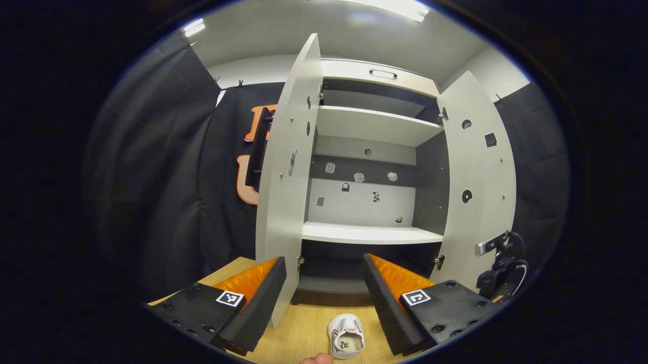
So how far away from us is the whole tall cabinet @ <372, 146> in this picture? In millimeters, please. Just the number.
670
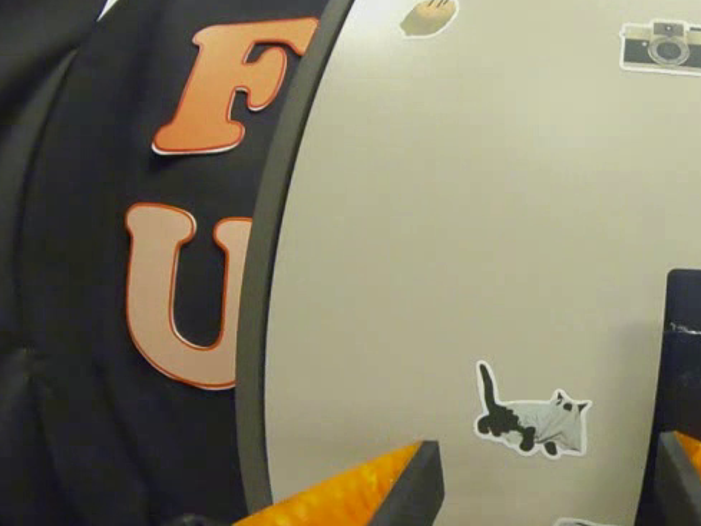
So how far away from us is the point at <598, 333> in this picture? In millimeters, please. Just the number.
190
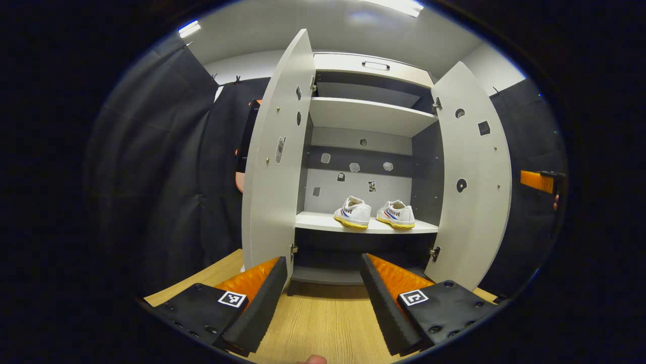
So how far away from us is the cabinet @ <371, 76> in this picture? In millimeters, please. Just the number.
481
